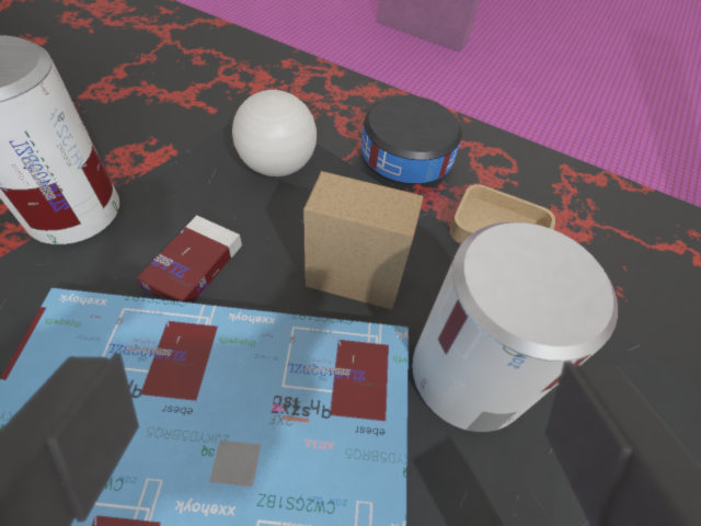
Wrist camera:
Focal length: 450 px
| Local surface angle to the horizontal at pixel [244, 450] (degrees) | 0 degrees |
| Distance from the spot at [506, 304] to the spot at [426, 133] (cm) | 22 cm |
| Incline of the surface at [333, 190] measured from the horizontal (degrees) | 0 degrees |
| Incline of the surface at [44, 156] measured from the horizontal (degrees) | 90 degrees |
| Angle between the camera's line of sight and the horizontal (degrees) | 54 degrees |
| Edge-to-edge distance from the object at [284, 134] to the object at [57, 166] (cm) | 9 cm |
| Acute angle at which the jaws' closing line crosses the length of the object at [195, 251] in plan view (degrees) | 65 degrees |
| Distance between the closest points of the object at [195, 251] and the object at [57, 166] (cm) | 6 cm |
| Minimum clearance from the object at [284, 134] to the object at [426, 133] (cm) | 4 cm |
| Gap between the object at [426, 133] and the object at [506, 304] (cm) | 13 cm |
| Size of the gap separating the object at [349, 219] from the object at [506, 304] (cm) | 3 cm |
